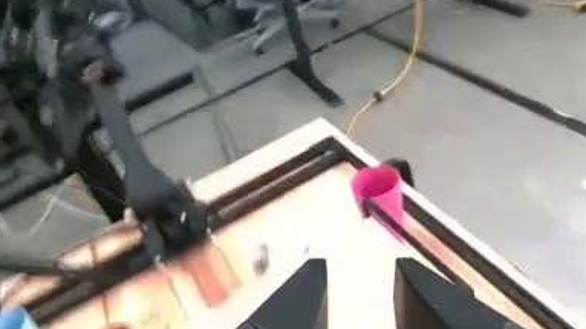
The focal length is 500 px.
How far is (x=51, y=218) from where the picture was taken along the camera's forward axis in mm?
2800

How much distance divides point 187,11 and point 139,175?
140.07 inches

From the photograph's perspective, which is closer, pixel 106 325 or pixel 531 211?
pixel 106 325

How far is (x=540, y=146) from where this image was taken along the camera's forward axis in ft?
7.274

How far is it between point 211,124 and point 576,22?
2.362 m

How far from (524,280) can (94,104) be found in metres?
0.618

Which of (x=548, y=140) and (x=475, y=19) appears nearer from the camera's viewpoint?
(x=548, y=140)

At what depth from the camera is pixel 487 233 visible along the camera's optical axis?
1.892m

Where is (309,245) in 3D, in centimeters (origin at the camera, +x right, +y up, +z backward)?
(2.6, -12.2, -74.0)

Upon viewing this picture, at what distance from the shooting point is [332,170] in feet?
3.360

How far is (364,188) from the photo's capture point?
30.71 inches

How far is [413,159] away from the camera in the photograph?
2396mm

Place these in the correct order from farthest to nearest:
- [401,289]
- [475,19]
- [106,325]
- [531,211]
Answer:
[475,19] → [531,211] → [106,325] → [401,289]

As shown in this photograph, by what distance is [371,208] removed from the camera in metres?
0.687

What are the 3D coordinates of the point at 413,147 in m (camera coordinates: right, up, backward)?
(0.610, 0.083, -2.478)

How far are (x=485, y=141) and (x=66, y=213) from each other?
2260 mm

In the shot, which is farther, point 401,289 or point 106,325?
point 106,325

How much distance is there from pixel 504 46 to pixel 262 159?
2.454 meters

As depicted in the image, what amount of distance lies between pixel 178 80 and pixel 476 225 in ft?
4.212

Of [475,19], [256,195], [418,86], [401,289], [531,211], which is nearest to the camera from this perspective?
[401,289]

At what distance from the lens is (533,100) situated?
8.231ft

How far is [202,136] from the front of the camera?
3.156 meters

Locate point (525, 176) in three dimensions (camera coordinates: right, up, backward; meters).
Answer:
(1.005, -0.053, -2.088)
